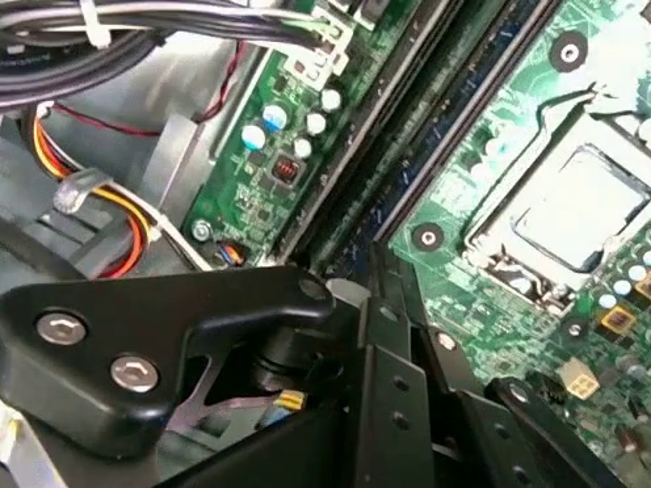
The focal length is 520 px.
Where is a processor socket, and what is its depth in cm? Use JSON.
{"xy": [584, 186], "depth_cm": 18.0}
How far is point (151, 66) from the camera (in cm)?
18.3
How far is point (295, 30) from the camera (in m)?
0.13
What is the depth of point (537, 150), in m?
0.18
